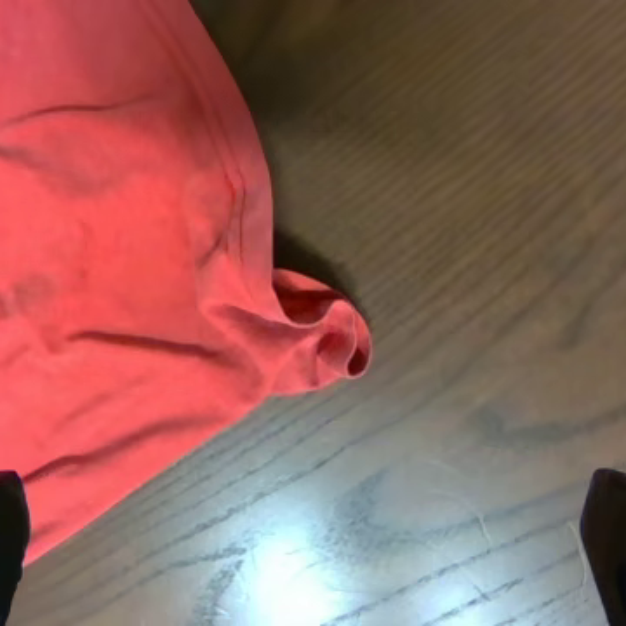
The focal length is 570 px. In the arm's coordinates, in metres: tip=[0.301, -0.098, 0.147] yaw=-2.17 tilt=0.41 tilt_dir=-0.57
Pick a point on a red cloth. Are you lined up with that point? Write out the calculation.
Red cloth: at (21, 319)
Spot straight below the gripper: (307, 380)
Offset right in the picture ≈ -0.129 m
Offset up in the picture ≈ 0.027 m
Picture right, in the arm's axes = (cos(yaw), sin(yaw)) = (cos(-2.17), sin(-2.17)) = (-0.564, -0.826)
Picture up, in the arm's axes = (-sin(yaw), cos(yaw)) = (0.826, -0.564)
Move = offset right × picture right + offset up × picture up = -0.129 × (-0.564, -0.826) + 0.027 × (0.826, -0.564) = (0.095, 0.091) m
Target = tip + move = (0.301, -0.098) + (0.095, 0.091) = (0.396, -0.007) m
Length of the move = √(0.095² + 0.091²) = 0.132 m
Lined up (within 0.02 m)? 0.132 ≥ 0.02, so no
